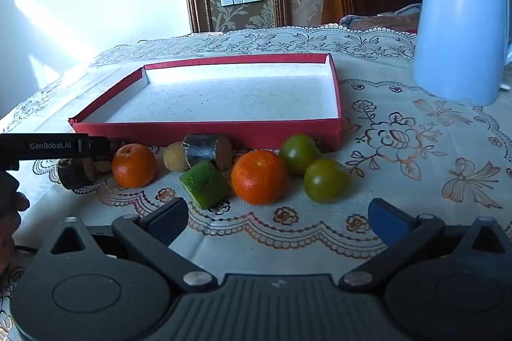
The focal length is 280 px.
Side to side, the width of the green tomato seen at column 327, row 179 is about 33 mm.
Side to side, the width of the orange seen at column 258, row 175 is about 42 mm.
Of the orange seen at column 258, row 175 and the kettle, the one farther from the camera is the kettle.
